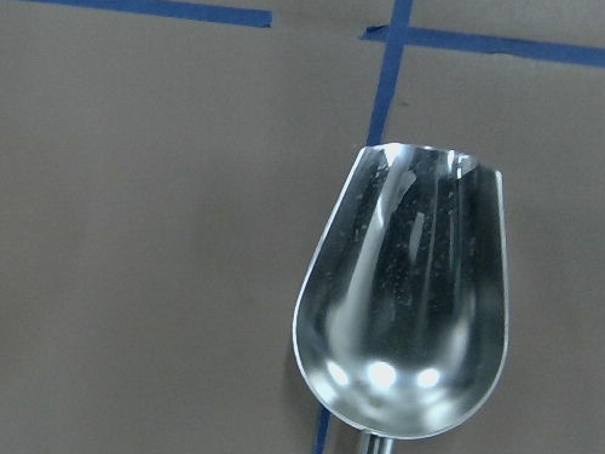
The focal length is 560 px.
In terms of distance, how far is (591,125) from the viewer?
0.960ft

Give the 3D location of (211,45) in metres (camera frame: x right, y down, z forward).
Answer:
(-0.053, -0.106, 0.331)

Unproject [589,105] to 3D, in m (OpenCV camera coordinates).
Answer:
(0.148, -0.062, 0.294)

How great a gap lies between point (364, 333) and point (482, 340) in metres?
0.06

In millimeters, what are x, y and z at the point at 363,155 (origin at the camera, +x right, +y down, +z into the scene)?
(31, -37, 290)

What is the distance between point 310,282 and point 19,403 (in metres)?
0.20

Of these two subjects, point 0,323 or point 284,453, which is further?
point 0,323

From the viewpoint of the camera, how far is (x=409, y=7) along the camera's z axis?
0.31 meters

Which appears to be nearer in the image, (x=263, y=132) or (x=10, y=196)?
(x=263, y=132)

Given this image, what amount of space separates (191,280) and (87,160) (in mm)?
98

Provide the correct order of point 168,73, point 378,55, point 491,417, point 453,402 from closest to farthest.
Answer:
point 453,402
point 491,417
point 378,55
point 168,73

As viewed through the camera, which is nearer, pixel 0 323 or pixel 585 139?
pixel 585 139

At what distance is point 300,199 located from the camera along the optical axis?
1.036 feet

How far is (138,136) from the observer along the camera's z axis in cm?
33.5

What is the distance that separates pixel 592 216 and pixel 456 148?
0.251 ft

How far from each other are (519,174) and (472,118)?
0.128ft

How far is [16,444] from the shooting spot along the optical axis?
0.34m

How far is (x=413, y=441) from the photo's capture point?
0.30 m

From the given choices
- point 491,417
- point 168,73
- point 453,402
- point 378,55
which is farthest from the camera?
point 168,73

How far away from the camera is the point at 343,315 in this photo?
0.28 meters

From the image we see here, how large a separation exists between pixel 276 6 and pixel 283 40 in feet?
0.07

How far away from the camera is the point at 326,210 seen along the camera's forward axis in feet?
1.03

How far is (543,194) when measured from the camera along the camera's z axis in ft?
0.96
